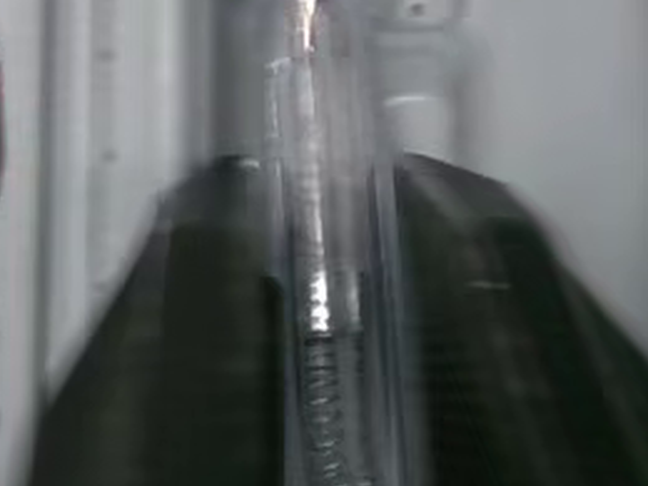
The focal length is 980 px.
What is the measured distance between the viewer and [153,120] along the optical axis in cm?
10.1

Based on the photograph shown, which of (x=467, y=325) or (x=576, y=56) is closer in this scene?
(x=467, y=325)

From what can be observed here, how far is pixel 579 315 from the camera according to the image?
0.242 feet

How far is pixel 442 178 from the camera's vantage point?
93 millimetres

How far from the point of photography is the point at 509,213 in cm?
8.4

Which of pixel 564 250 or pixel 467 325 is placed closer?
pixel 467 325

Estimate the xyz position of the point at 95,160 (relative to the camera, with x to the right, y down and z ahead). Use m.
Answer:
(-0.024, -0.009, 0.102)

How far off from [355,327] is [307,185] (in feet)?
0.048

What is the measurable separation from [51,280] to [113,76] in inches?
0.88

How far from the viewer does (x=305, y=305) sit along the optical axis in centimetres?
9.4

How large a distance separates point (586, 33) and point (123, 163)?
2.01 inches

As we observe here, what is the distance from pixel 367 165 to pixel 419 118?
0.013 meters

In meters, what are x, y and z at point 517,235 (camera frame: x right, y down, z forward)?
(0.016, -0.001, 0.081)

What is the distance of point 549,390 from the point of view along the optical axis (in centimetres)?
6.7

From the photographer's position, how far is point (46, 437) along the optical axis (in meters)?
0.068

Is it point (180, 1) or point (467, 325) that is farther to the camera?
point (180, 1)

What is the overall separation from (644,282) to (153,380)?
0.193 ft

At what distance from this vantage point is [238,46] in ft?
0.341

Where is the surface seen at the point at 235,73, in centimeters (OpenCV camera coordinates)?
(-1.0, -1.8, 10.4)

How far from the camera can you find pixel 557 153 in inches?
4.13
